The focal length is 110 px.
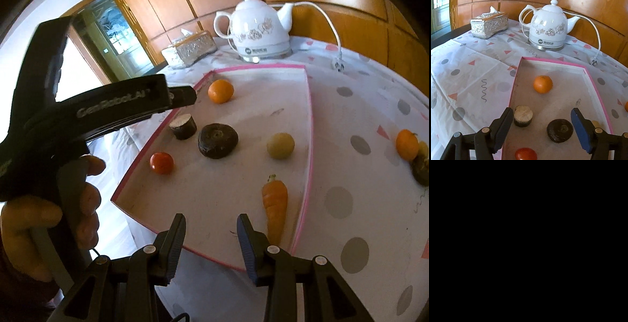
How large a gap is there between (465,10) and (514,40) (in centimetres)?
84.9

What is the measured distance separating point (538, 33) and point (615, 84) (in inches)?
12.76

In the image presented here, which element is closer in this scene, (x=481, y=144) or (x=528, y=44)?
(x=481, y=144)

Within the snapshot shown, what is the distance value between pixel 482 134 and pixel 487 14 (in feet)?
1.613

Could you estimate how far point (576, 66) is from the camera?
264 mm

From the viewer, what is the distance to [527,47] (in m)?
0.364

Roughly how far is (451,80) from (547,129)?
0.844 feet

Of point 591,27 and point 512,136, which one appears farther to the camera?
point 591,27

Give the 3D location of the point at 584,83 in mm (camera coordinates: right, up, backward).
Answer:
(148, -9, -255)

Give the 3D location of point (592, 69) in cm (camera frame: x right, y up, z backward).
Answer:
(20.2, 3.5, -29.6)

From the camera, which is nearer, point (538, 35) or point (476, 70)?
point (476, 70)

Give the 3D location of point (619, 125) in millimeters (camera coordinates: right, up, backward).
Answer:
(216, -113, -165)

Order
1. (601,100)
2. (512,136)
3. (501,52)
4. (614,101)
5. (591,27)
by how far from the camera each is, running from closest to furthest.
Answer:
1. (512,136)
2. (601,100)
3. (614,101)
4. (501,52)
5. (591,27)

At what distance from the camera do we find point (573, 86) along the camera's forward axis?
0.798 ft

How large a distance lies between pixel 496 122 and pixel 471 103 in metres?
0.140

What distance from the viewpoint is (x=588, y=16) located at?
0.353m

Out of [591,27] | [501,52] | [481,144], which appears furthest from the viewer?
[591,27]

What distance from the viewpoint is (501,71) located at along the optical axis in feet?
0.868

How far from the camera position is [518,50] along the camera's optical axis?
0.344 m

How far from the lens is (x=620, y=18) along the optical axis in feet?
0.865

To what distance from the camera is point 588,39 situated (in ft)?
1.356

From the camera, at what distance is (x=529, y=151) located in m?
0.113

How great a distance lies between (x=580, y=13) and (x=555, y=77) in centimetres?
35.1
